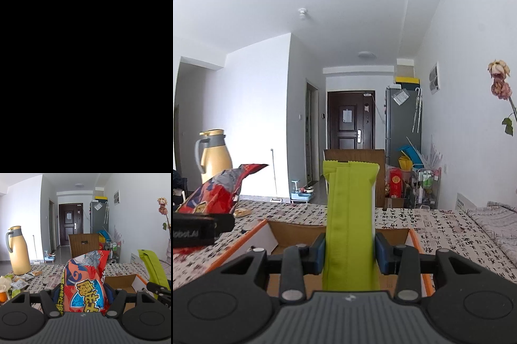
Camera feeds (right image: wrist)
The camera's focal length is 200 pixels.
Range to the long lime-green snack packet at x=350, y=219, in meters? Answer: 0.127 m or so.
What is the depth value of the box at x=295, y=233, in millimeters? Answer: 415 mm.
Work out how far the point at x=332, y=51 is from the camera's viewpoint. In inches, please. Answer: The camera is 133.6 in from the point at x=332, y=51.
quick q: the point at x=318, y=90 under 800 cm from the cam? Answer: Yep
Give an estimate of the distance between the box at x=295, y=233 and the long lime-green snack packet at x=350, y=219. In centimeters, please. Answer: Roughly 32.7 cm in a straight line.
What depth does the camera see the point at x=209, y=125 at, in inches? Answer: Maybe 113.9 in.
